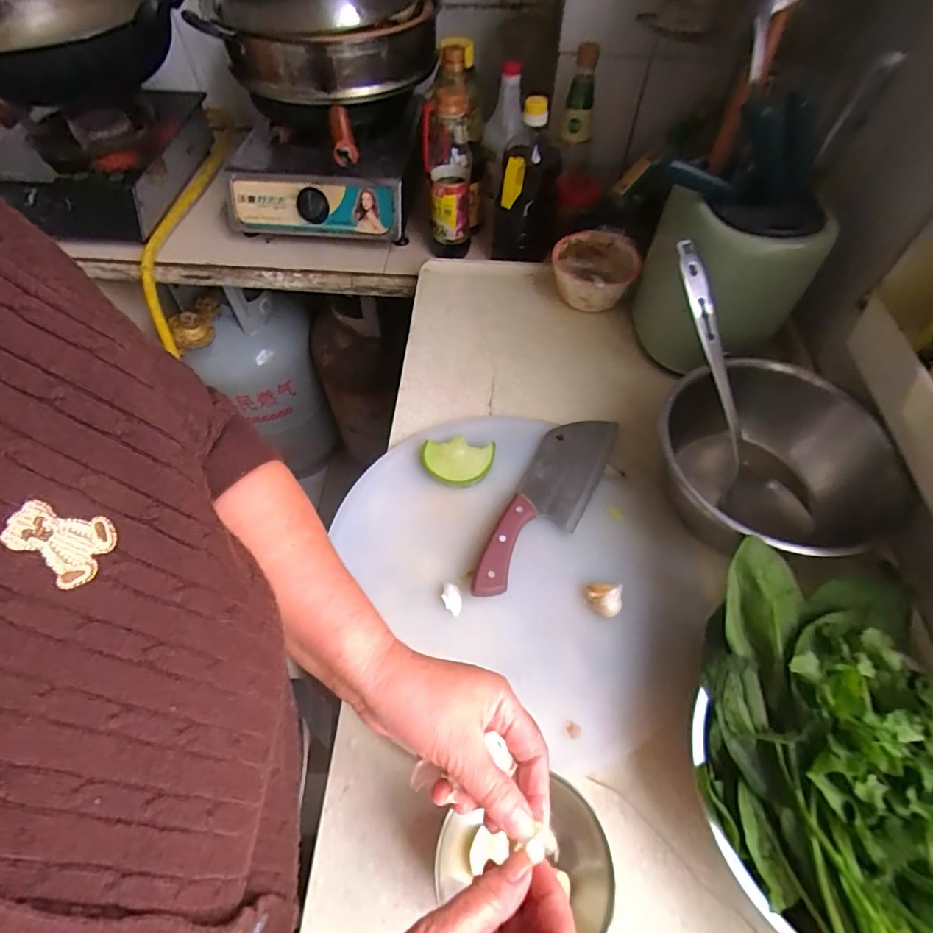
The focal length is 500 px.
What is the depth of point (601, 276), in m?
0.703
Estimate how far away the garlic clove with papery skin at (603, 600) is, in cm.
49.4
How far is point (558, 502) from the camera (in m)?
0.535
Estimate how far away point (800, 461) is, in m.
0.457
